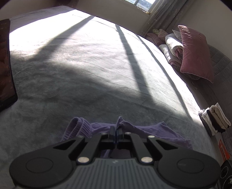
3D distance between the grey bed near column 86, row 81 and the spot at pixel column 92, row 42: 28.6 cm.
the grey bed near column 86, row 81 depth (from camera): 26.6 cm.
camera range to the spot at pixel column 195, row 121: 45.7 cm.
range to the spot at pixel column 180, row 80: 78.4 cm.
distance from camera to the spot at pixel column 92, row 42: 44.2 cm.
